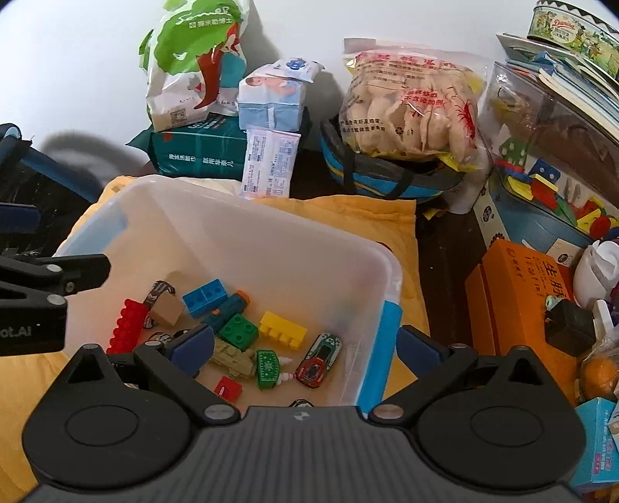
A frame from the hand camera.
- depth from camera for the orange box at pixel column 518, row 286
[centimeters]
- 27.3 cm
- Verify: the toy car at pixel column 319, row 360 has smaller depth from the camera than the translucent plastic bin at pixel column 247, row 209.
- No
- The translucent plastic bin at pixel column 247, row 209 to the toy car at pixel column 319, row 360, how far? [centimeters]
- 15.9 cm
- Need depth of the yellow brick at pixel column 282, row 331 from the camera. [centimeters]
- 28.7 cm
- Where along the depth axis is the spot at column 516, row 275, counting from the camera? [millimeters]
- 284 mm
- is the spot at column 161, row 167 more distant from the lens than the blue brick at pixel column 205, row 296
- Yes
